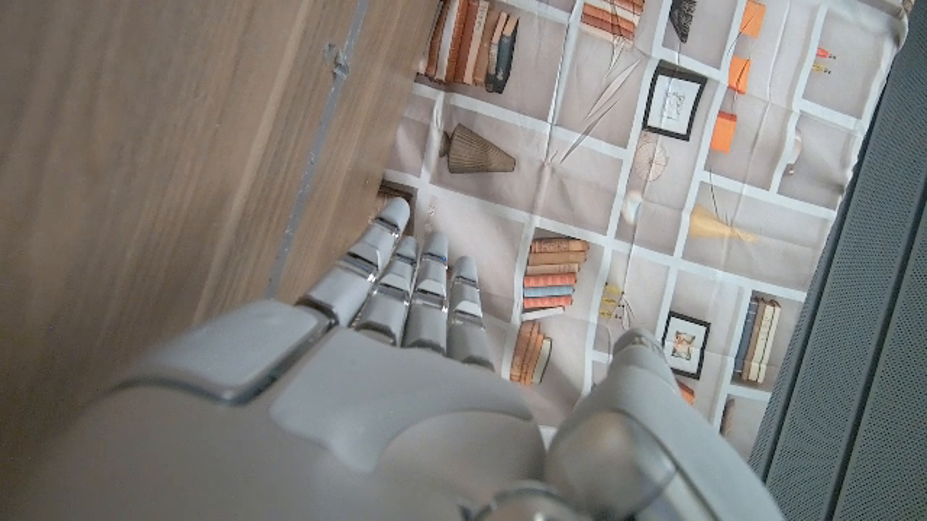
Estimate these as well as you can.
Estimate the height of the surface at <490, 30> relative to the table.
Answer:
Around 95 millimetres
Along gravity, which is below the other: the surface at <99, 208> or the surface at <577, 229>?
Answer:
The surface at <99, 208>
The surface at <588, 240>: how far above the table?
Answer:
Around 378 millimetres
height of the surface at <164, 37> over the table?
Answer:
Around 0 millimetres
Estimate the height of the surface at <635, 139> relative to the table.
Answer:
Around 399 millimetres
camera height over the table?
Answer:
Around 136 millimetres
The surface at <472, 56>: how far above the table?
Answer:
Around 79 millimetres
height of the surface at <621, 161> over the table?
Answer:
Around 386 millimetres
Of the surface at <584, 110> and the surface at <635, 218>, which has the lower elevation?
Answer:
The surface at <584, 110>
